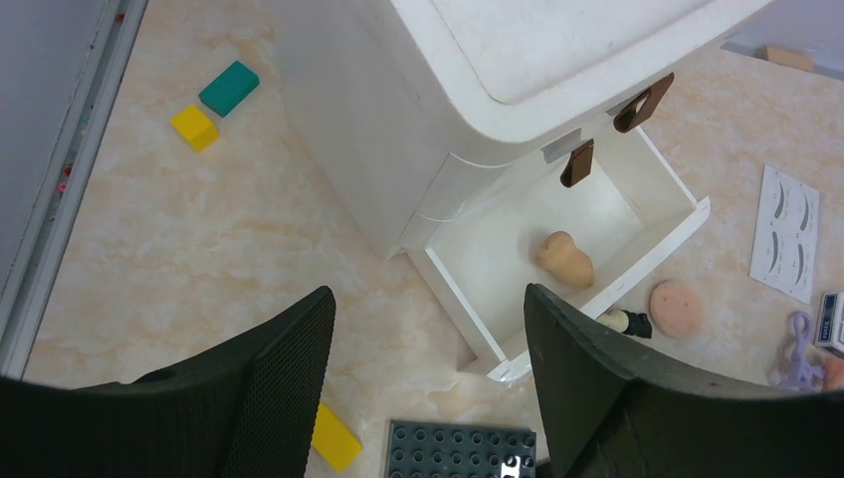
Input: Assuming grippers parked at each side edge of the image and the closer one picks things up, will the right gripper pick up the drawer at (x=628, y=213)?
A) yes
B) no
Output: A
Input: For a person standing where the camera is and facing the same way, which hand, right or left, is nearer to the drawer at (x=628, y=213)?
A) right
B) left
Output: A
